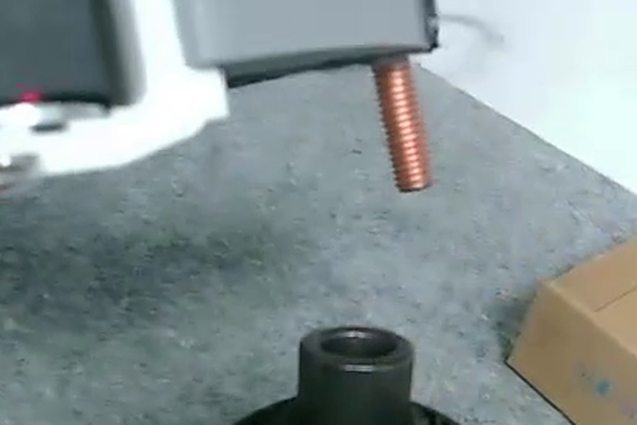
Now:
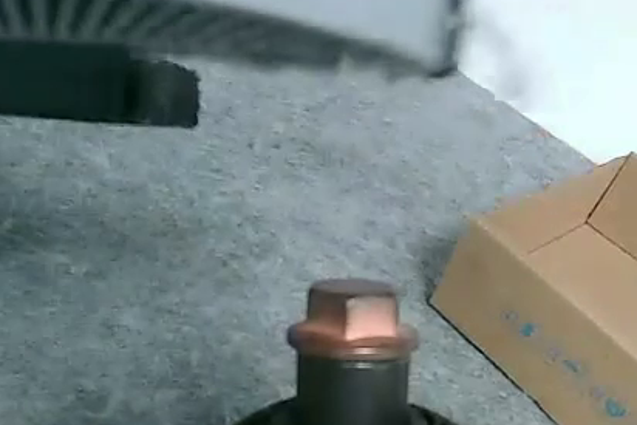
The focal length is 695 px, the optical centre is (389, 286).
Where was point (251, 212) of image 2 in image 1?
[336, 282]
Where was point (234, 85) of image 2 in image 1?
[316, 159]
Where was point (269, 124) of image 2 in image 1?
[350, 194]
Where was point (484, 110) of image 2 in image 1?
[554, 168]
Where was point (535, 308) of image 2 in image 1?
[610, 368]
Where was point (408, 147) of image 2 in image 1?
[481, 209]
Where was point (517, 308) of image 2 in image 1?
[591, 368]
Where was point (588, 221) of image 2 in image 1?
out of view
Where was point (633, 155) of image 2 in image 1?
out of view
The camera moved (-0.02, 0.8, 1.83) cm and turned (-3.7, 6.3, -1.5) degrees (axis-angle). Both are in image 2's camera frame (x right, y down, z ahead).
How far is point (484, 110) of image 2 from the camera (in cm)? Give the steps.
Same point in image 1: (554, 168)
Lens distortion: small
Corrected for the turn = (554, 168) rotated by (3.7, -6.3, 1.5) degrees = (480, 127)
Shift in y = 127 - 110 = 17 px
Pixels from centre = 127 - 286 = -159 px
Depth = (focal length × move down - pixels from centre × move ahead) / shift = (695 × 0.8 - (-159) × 1.83) / 17 = (556 - (-290.97)) / 17 = 846.97 / 17 = 49.8 cm
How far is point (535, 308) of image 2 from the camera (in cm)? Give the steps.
Same point in image 1: (610, 368)
Lens distortion: small
Corrected for the turn = (610, 368) rotated by (3.7, -6.3, 1.5) degrees = (526, 326)
Shift in y = 326 - 308 = 18 px
Pixels from centre = 326 - 286 = 40 px
Depth = (focal length × move down - pixels from centre × move ahead) / shift = (695 × 0.8 - 40 × 1.83) / 18 = (556 - 73.2) / 18 = 482.8 / 18 = 26.8 cm
